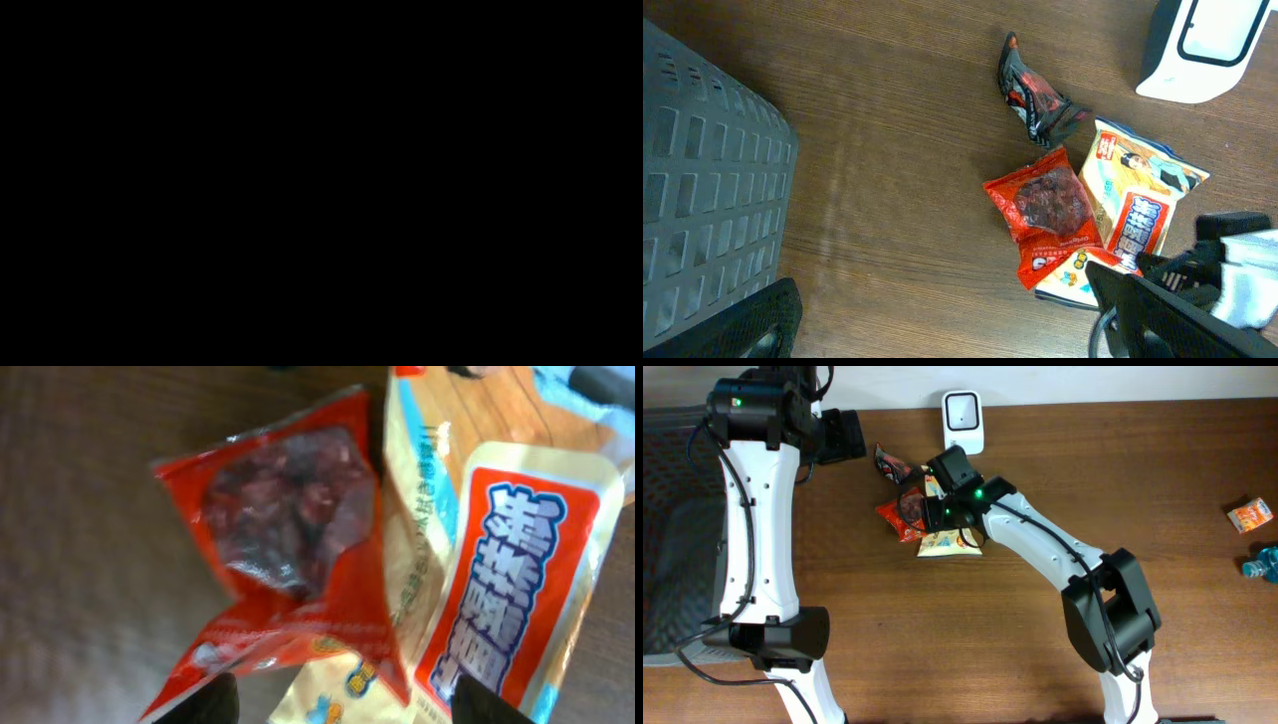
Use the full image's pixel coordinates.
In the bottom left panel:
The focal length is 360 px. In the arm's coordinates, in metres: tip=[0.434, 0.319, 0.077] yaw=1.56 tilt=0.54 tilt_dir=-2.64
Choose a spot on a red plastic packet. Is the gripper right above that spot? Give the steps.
Red plastic packet: pixel (280, 540)
Where the gripper would land: (366, 666)
Gap right in the image: about -0.042 m
Gap up in the image: about 0.046 m
Image right, in the arm's axes = (cos(yaw), sin(yaw)) = (cos(1.56), sin(1.56)) = (0.011, 1.000)
Image up, in the arm's axes = (-sin(yaw), cos(yaw)) = (-1.000, 0.011)
Move = gap right * image right + gap up * image up = -0.042 * (0.011, 1.000) + 0.046 * (-1.000, 0.011) = (-0.046, -0.041) m
Goal = tip + move = (0.434, 0.319) + (-0.046, -0.041) = (0.388, 0.278) m
Distance to move = sqrt((-0.046)^2 + (-0.041)^2) = 0.062 m
Lined up (within 0.02 m)? 0.062 >= 0.02, so no
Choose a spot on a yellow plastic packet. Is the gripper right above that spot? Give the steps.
Yellow plastic packet: pixel (510, 574)
Where the gripper would land: (366, 666)
Gap right in the image: about 0.045 m
Gap up in the image: about 0.031 m
Image right, in the arm's axes = (cos(yaw), sin(yaw)) = (cos(1.56), sin(1.56)) = (0.011, 1.000)
Image up, in the arm's axes = (-sin(yaw), cos(yaw)) = (-1.000, 0.011)
Move = gap right * image right + gap up * image up = 0.045 * (0.011, 1.000) + 0.031 * (-1.000, 0.011) = (-0.031, 0.045) m
Goal = tip + move = (0.434, 0.319) + (-0.031, 0.045) = (0.403, 0.364) m
Distance to move = sqrt((-0.031)^2 + 0.045^2) = 0.055 m
Lined up (within 0.02 m)? 0.055 >= 0.02, so no
